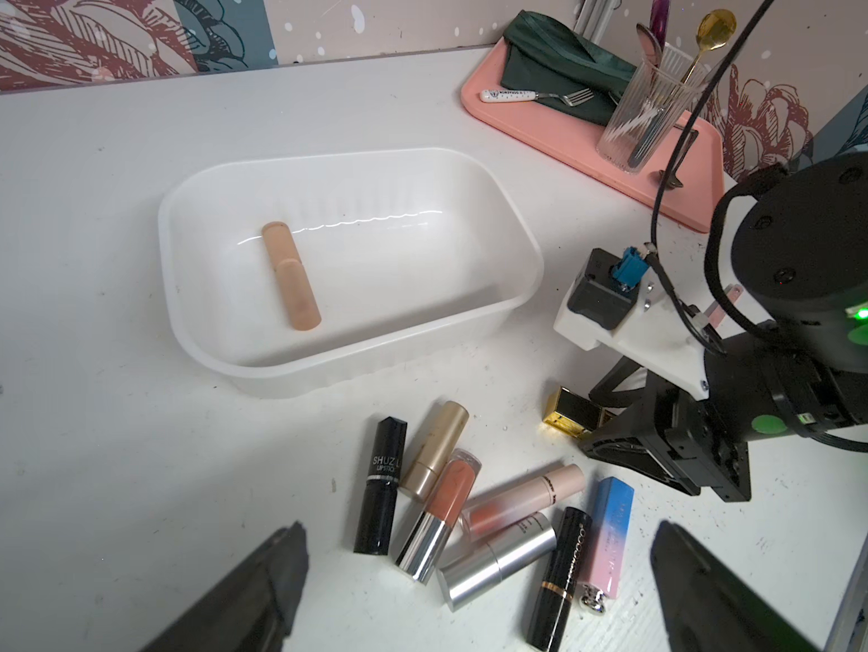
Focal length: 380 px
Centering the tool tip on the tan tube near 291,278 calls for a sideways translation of 141 mm to the left.
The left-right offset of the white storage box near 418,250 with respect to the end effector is 58 mm to the left.
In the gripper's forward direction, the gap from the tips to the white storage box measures 281 mm.
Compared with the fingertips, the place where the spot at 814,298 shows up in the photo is higher.
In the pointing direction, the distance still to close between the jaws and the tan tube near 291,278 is 206 mm.
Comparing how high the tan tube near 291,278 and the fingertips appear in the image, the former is higher.
